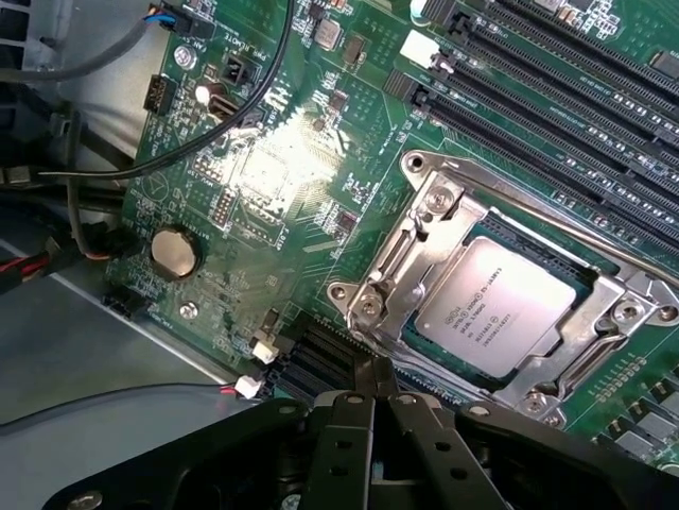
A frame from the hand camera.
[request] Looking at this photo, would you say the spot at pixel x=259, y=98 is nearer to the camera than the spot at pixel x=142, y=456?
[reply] no
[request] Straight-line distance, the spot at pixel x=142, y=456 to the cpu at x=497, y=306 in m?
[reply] 0.111 m
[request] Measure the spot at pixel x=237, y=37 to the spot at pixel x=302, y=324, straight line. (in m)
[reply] 0.104 m
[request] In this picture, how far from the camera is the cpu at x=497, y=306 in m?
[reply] 0.140 m
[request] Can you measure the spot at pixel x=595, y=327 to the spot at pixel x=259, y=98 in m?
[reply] 0.133 m
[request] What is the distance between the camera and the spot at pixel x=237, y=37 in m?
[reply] 0.139 m
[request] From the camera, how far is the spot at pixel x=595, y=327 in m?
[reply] 0.139 m
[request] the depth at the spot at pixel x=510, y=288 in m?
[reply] 0.137 m
